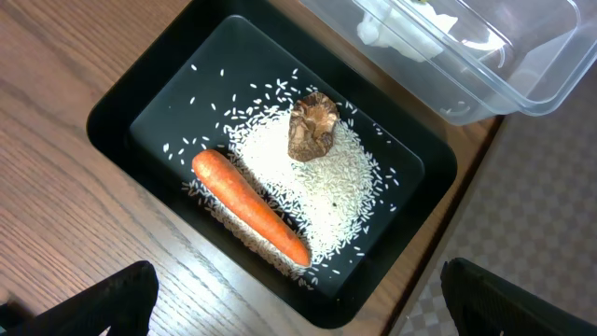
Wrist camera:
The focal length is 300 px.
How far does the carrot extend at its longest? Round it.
5 inches
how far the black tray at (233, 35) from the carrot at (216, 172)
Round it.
5 inches
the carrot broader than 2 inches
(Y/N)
N
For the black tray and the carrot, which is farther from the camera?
The black tray
